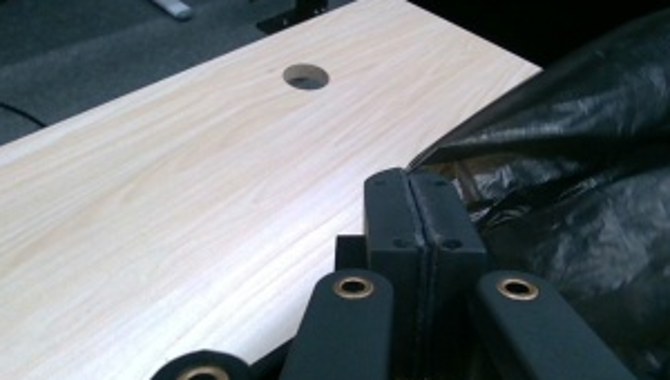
Prompt: distance camera the spot at (x=244, y=331)
Response: Maybe 31.9 cm.

Prompt: How far away does the spot at (x=396, y=264) sit from the point where this was shot?
Response: 8.2 cm or so.

Prompt: How far does the spot at (x=242, y=276) lie from the point of view of this shot?
Response: I'd estimate 34.7 cm.

Prompt: does the spot at (x=278, y=182) exceed 80 cm in distance from the camera
(Y/N)
Response: N

Prompt: Distance from the spot at (x=166, y=108) to the spot at (x=463, y=320)?
Response: 43.2 cm

Prompt: which one closer to camera, the spot at (x=166, y=108) or the spot at (x=197, y=293)?
Response: Going with the spot at (x=197, y=293).

